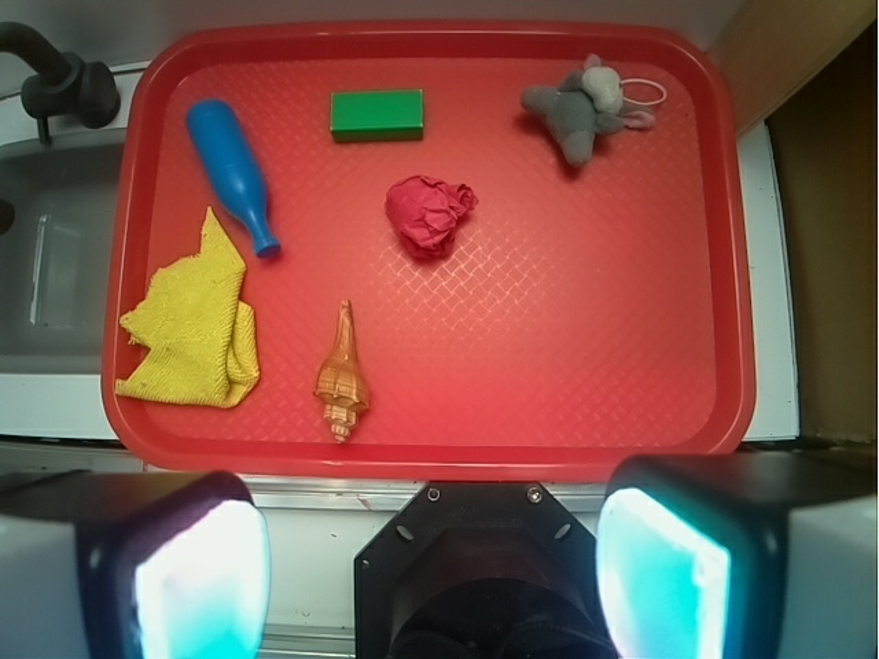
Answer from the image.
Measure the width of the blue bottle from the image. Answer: 3.4 cm
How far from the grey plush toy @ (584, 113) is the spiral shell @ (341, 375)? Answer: 22.6 cm
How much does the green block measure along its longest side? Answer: 6.4 cm
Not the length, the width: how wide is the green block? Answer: 3.5 cm
